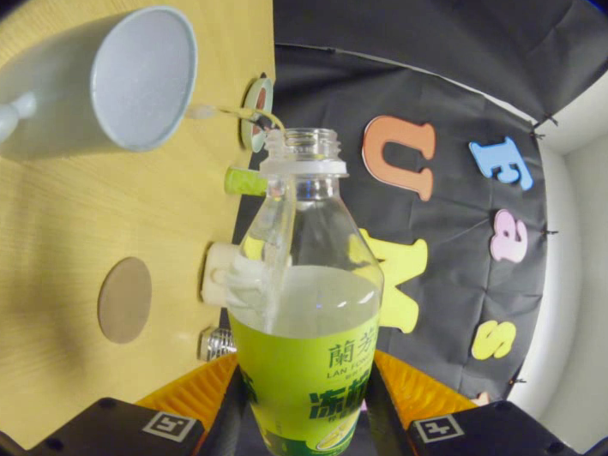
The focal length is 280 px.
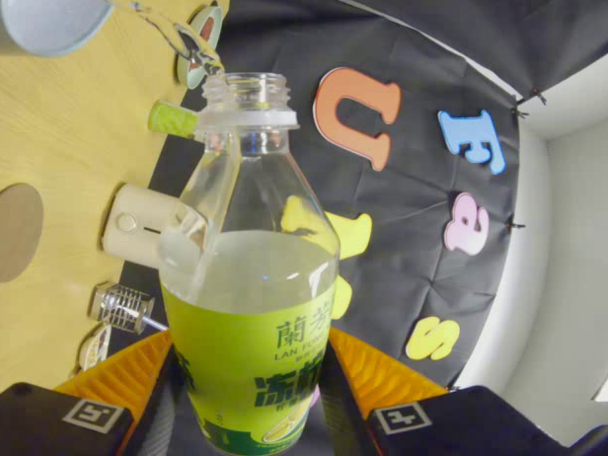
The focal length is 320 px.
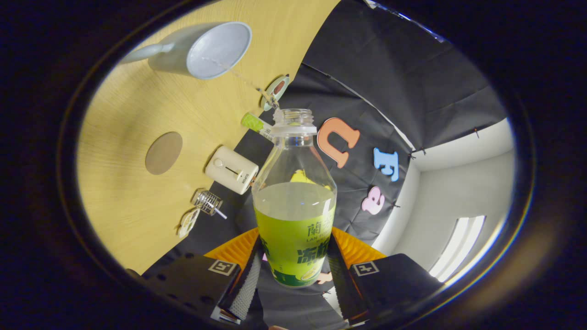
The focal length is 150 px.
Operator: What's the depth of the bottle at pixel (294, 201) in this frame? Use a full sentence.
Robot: The image puts the bottle at pixel (294, 201) at a depth of 89 millimetres.
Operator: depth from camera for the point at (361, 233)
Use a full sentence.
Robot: The distance between the lens and the point at (361, 233) is 988 millimetres.
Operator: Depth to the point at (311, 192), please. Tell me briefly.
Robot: The scene depth at the point at (311, 192) is 91 millimetres.
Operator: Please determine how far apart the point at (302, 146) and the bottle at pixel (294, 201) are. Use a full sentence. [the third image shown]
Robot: Going straight from the point at (302, 146) to the bottle at pixel (294, 201) covers 42 millimetres.
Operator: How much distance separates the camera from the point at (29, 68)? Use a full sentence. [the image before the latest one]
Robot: The distance between the lens and the point at (29, 68) is 167 millimetres.
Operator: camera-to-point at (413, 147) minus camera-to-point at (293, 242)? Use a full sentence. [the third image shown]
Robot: The point at (413, 147) is more remote from the camera than the point at (293, 242) by 1066 millimetres.
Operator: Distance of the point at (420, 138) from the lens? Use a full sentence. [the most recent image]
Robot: The distance between the lens and the point at (420, 138) is 983 millimetres.
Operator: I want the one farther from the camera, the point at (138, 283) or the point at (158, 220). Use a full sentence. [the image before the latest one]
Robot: Of the point at (138, 283) and the point at (158, 220), the one sitting further away is the point at (138, 283).
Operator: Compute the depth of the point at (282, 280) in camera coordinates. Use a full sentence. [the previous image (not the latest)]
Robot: The z-distance from the camera to the point at (282, 280) is 90 millimetres.
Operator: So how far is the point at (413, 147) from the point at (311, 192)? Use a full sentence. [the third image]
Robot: The point at (413, 147) and the point at (311, 192) are 1621 millimetres apart.
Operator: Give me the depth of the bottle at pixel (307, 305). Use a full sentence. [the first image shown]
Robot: By my estimate, the bottle at pixel (307, 305) is 86 millimetres from the camera.
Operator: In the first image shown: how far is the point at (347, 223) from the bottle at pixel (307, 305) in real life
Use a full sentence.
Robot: In the real scene, the bottle at pixel (307, 305) and the point at (347, 223) are separated by 37 millimetres, point to point.
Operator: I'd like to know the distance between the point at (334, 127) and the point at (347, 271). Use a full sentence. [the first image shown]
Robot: The straight-line distance between the point at (334, 127) and the point at (347, 271) is 809 millimetres.
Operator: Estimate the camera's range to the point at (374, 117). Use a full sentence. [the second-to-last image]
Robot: The camera sees the point at (374, 117) at a depth of 869 millimetres.
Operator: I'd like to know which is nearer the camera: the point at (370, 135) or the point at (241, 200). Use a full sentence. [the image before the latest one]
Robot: Comparing the point at (370, 135) with the point at (241, 200), the nearer to the camera is the point at (241, 200).
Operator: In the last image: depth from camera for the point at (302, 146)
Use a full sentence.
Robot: The camera sees the point at (302, 146) at a depth of 99 millimetres.
